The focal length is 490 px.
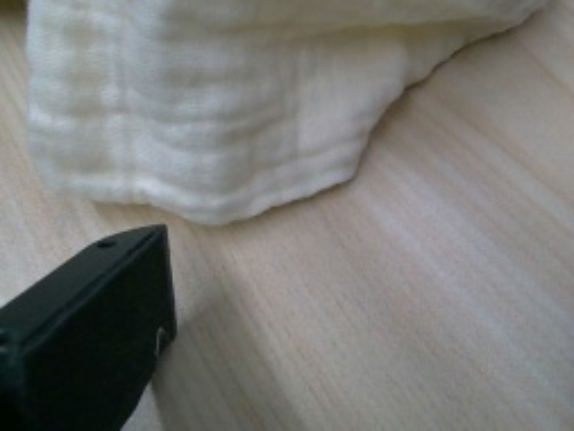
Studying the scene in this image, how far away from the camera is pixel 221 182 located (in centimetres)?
10.4

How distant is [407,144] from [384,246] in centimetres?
2.7

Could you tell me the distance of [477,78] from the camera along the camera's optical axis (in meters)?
0.120

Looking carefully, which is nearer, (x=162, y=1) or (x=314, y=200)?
(x=162, y=1)

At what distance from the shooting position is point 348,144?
0.110 m

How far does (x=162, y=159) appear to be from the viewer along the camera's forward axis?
10.5cm

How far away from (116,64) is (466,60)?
0.273ft

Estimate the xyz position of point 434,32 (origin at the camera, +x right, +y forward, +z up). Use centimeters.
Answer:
(3.3, 10.7, 4.1)

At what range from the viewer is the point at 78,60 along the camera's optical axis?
3.59 inches

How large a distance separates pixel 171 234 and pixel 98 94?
0.105ft

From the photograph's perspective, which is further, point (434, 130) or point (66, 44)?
point (434, 130)

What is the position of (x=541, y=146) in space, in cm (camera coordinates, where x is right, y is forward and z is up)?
(6.0, 10.9, 1.6)

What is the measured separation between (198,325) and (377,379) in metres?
0.037

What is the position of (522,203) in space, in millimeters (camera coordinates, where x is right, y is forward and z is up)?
(53, 103, 3)

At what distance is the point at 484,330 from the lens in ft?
0.306

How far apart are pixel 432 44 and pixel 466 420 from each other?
8.5cm

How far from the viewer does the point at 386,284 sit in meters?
0.100

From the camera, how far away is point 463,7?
0.092 m

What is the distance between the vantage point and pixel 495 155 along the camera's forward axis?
110 millimetres

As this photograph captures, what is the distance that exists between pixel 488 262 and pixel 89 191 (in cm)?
8.6
